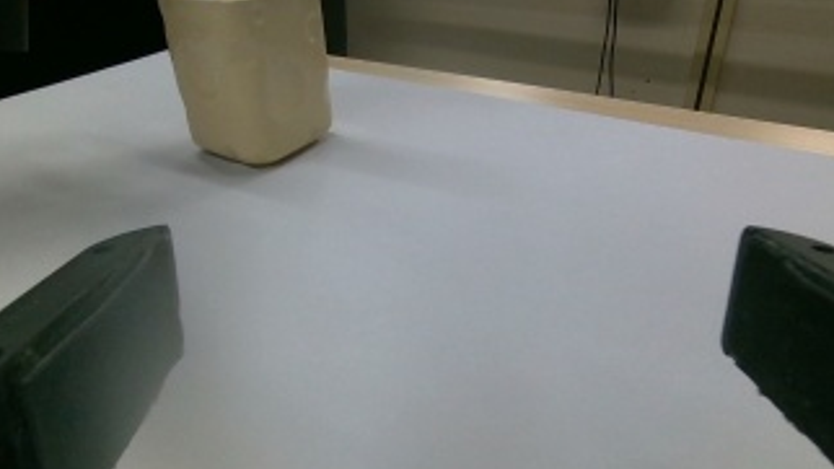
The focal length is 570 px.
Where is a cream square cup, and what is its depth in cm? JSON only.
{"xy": [242, 34], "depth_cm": 32.4}
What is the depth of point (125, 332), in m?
0.070
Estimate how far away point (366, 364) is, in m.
0.218
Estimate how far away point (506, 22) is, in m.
1.532
